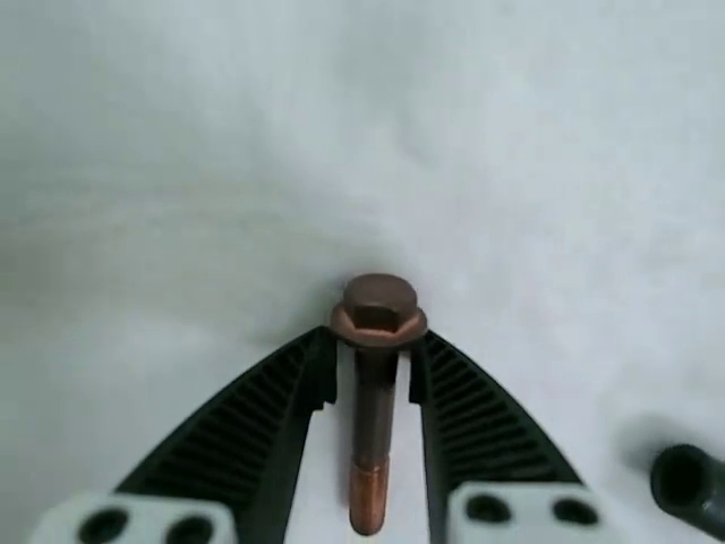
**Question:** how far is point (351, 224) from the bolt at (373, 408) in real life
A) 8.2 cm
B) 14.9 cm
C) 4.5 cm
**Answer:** C) 4.5 cm

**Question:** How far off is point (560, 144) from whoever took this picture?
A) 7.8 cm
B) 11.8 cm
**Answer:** B) 11.8 cm

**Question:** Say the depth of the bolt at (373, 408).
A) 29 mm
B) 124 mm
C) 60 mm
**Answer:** B) 124 mm

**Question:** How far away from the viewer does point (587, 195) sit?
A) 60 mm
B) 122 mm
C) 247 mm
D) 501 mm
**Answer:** B) 122 mm

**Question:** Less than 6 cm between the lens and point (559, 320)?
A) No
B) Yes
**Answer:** A) No

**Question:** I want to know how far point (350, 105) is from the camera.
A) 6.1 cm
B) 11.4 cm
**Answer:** B) 11.4 cm

